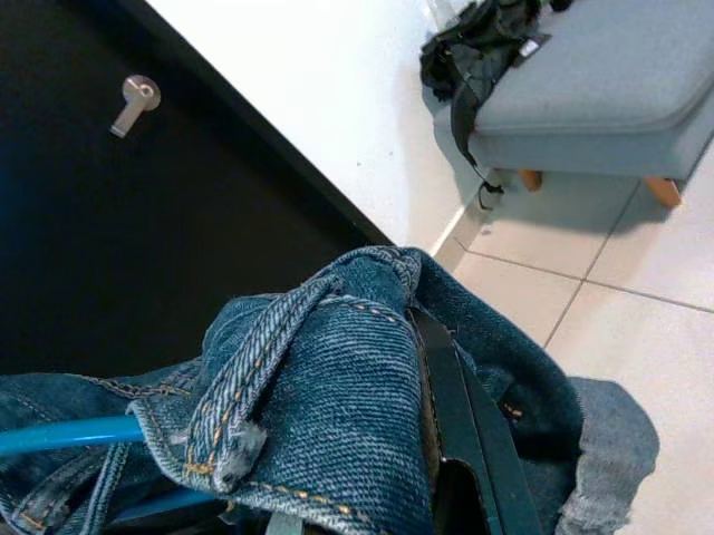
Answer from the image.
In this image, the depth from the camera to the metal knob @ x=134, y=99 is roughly 833 millimeters.
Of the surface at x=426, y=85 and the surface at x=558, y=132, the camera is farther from the surface at x=426, y=85.
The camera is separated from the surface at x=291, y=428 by 65 millimeters.
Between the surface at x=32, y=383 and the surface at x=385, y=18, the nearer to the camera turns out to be the surface at x=32, y=383.
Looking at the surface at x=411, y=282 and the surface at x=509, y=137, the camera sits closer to the surface at x=411, y=282.
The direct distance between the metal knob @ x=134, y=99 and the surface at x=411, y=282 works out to 897 millimeters.
